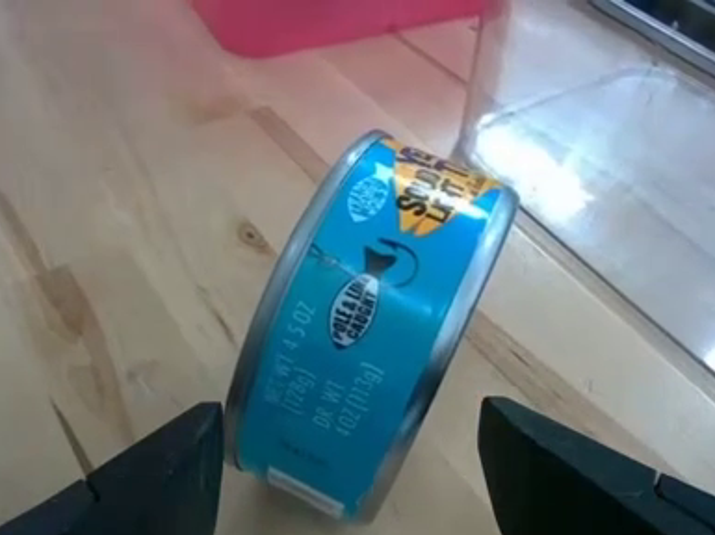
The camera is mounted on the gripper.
Input: What width must the gripper clear to close on the blue tin can? (in cm)
Output: 3.4
Input: Let me know the length of the blue tin can. (in cm)
Output: 7.2
